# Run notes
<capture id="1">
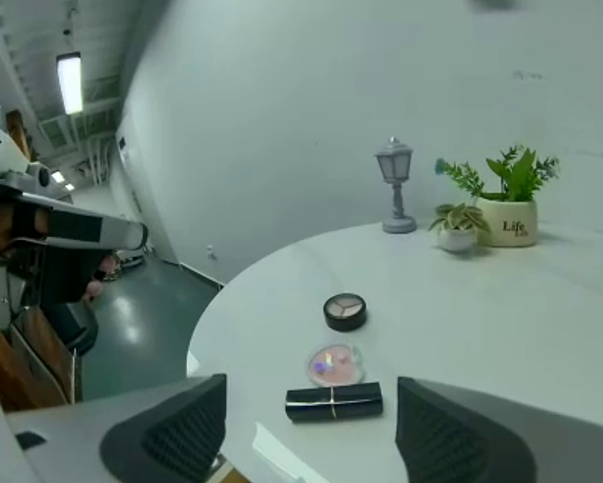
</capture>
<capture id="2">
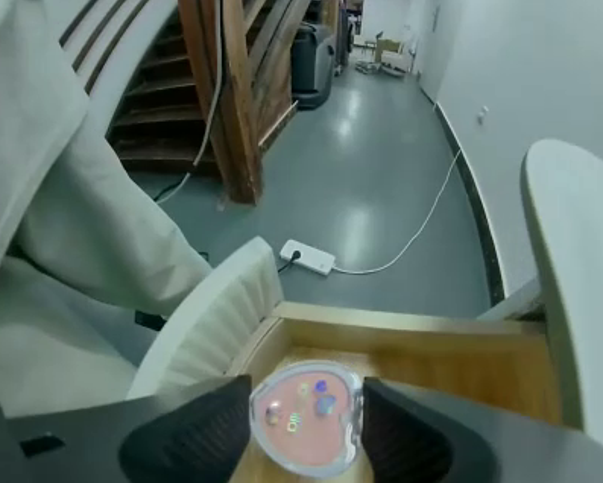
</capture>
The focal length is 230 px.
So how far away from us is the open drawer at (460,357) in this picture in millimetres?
Roughly 225 mm from the viewpoint.
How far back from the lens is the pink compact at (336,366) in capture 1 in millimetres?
The depth is 193 mm.
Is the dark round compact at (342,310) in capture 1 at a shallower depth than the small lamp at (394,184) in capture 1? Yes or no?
yes
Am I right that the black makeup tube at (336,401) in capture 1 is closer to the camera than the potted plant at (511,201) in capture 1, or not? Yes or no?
yes
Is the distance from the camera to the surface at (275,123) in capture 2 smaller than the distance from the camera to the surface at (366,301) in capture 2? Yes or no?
no
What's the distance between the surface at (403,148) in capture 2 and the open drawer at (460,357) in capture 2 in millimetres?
roughly 1718 mm
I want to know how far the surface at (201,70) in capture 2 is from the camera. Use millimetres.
723 mm or so.
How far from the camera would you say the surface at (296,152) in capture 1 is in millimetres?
Estimated at 819 mm.
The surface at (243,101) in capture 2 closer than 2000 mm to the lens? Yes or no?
yes
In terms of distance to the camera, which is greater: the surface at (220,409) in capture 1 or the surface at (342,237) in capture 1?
The surface at (342,237) in capture 1 lies farther out.
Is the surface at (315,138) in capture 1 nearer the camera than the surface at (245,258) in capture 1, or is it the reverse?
Looks like the surface at (315,138) in capture 1.
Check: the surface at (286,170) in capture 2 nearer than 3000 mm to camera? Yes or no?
yes
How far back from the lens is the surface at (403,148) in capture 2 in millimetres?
1608 mm or so.
